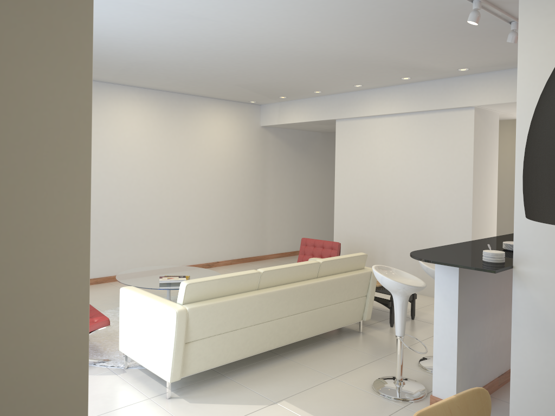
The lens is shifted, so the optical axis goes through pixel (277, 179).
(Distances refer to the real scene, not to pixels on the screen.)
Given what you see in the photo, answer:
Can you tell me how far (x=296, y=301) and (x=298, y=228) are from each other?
6.12 meters

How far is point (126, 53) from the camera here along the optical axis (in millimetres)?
5761

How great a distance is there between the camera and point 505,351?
416cm

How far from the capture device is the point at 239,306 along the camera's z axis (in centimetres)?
405

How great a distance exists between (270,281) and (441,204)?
3.63 m

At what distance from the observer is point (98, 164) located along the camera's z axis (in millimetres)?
7546

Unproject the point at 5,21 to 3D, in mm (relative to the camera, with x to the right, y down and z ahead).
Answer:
(-817, -475, 1439)

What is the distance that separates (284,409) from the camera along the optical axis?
143 inches

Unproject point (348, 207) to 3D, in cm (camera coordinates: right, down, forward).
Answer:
(122, 47, 825)

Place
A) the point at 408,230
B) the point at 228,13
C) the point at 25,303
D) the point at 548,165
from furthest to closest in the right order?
the point at 408,230
the point at 228,13
the point at 25,303
the point at 548,165

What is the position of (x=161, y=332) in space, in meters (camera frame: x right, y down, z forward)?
(-0.92, 1.21, 3.78)

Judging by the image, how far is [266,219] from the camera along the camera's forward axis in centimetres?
997

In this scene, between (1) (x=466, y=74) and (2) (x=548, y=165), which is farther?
(1) (x=466, y=74)

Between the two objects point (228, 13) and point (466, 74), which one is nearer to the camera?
point (228, 13)

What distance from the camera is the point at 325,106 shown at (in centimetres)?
853

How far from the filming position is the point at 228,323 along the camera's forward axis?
4008 mm

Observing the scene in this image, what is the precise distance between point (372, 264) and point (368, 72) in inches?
125

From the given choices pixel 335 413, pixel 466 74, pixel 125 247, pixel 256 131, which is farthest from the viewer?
pixel 256 131

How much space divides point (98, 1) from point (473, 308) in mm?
3919

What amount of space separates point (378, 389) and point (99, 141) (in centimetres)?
562

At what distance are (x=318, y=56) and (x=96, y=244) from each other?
4.55 meters

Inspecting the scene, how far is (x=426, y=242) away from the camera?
23.5ft
